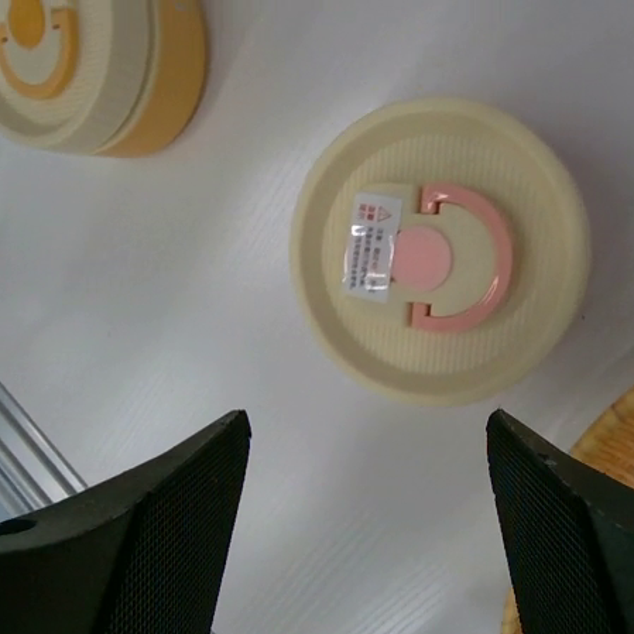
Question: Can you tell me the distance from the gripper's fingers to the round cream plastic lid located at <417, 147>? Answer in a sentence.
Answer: The round cream plastic lid located at <417, 147> is located 0.109 metres from the end effector's fingertips.

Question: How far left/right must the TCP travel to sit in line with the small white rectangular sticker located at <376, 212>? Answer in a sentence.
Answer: The left/right gap between the gripper fingers and the small white rectangular sticker located at <376, 212> measures 0.003 metres to the right.

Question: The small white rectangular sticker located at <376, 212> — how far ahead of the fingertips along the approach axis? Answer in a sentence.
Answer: Ignoring sideways offset, the small white rectangular sticker located at <376, 212> is ahead of the fingertips along the approach axis by 0.091 metres.

